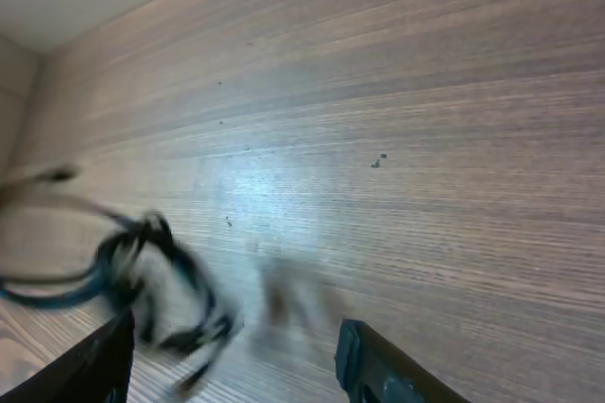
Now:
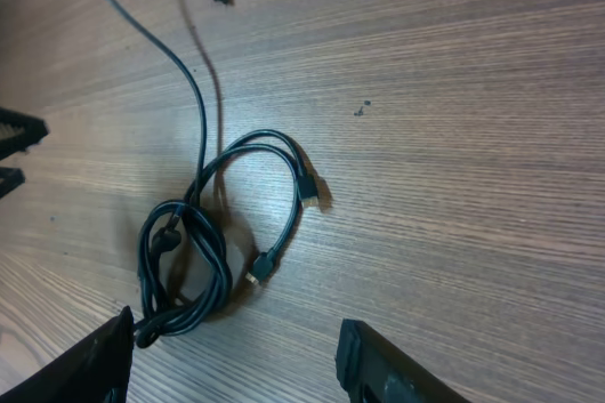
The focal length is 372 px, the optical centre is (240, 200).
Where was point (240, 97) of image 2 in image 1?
[264, 148]
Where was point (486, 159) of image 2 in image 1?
[498, 210]
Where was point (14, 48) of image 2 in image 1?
[52, 98]
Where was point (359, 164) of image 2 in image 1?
[377, 213]
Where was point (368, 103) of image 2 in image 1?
[384, 156]
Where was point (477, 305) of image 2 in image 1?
[497, 351]
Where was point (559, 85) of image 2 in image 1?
[562, 143]
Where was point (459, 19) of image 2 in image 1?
[466, 82]
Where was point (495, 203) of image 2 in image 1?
[509, 252]
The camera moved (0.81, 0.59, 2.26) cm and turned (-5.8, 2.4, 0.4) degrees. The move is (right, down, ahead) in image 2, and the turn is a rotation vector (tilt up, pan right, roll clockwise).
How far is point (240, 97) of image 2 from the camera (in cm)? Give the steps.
Match in image 1: (264, 148)
Lens distortion: small
Without the rotation = (264, 148) rotated by (5.8, -2.4, -0.4) degrees = (248, 109)
Shift in y = 109 − 97 = 12 px
Pixels from centre = 109 − 200 = -91 px
Depth = (focal length × move down − pixels from centre × move ahead) ÷ shift = (372 × 0.59 − (-91) × 2.26) ÷ 12 = (219.48 − (-205.66)) ÷ 12 = 425.14 ÷ 12 = 35.4 cm
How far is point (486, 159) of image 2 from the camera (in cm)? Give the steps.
Match in image 1: (498, 210)
Lens distortion: small
Without the rotation = (498, 210) rotated by (5.8, -2.4, -0.4) degrees = (476, 171)
Shift in y = 171 − 159 = 12 px
Pixels from centre = 171 − 200 = -29 px
Depth = (focal length × move down − pixels from centre × move ahead) ÷ shift = (372 × 0.59 − (-29) × 2.26) ÷ 12 = (219.48 − (-65.54)) ÷ 12 = 285.02 ÷ 12 = 23.8 cm
